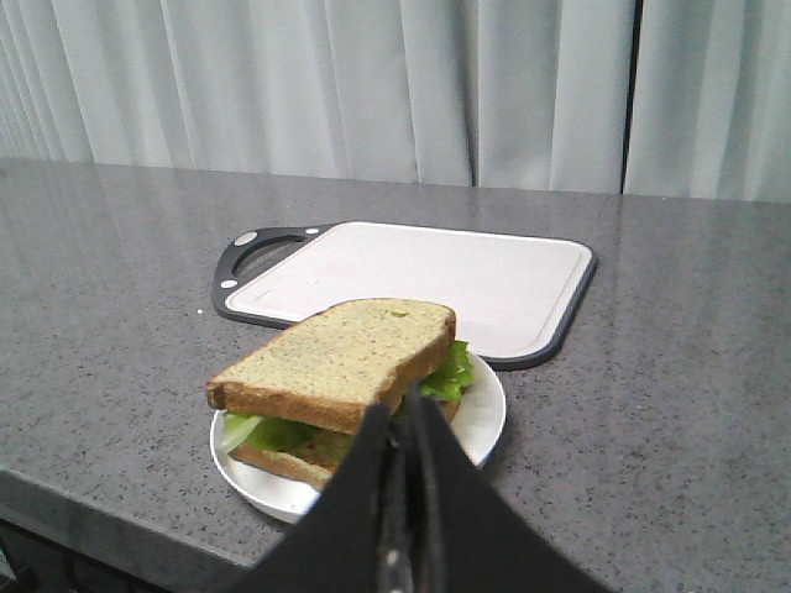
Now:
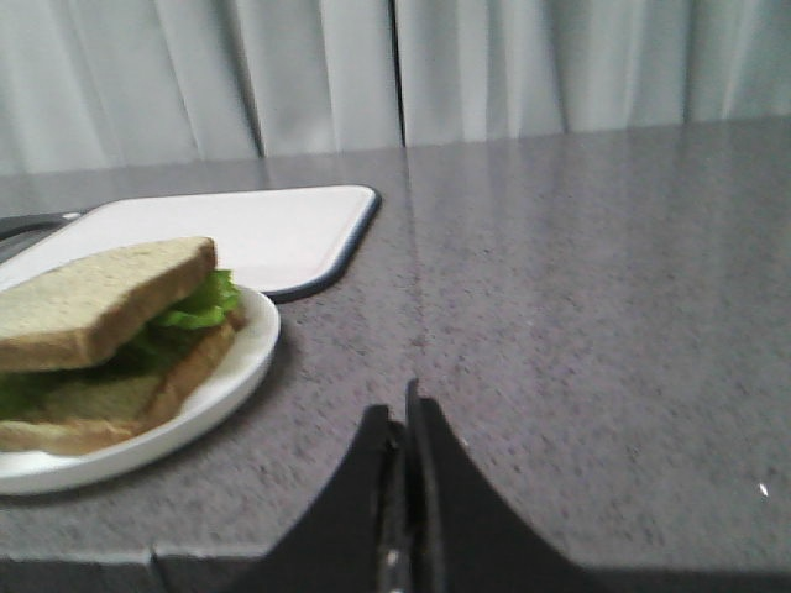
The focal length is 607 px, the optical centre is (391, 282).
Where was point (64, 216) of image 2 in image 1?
[307, 231]
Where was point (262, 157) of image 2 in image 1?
[476, 187]
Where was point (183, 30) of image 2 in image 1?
[425, 63]
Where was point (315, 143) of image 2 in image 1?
[529, 178]
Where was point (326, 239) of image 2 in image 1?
[544, 304]
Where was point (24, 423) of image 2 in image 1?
[299, 459]
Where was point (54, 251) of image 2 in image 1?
[300, 269]
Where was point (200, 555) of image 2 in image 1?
out of view
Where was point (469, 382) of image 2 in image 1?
[693, 515]
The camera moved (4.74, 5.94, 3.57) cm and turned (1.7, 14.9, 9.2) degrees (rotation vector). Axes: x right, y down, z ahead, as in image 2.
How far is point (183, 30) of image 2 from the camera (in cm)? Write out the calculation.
Same point in image 1: (425, 63)
Lens distortion: small
With the camera's turn undone = (425, 63) rotated by (-1.7, -14.9, -9.2) degrees = (231, 88)
Parallax in y = 88 − 30 = 58 px
Pixels from centre = 88 − 282 = -194 px
Depth = (focal length × move down − pixels from centre × move ahead) ÷ parallax = (607 × 5.94 − (-194) × 3.57) ÷ 58 = (3605.58 − (-692.58)) ÷ 58 = 4298.16 ÷ 58 = 74.1 cm
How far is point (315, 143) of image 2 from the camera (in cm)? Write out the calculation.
Same point in image 1: (529, 178)
Lens distortion: small
With the camera's turn undone = (529, 178) rotated by (-1.7, -14.9, -9.2) degrees = (353, 191)
Parallax in y = 191 − 143 = 48 px
Pixels from centre = 191 − 282 = -91 px
Depth = (focal length × move down − pixels from centre × move ahead) ÷ parallax = (607 × 5.94 − (-91) × 3.57) ÷ 48 = (3605.58 − (-324.87)) ÷ 48 = 3930.45 ÷ 48 = 81.9 cm
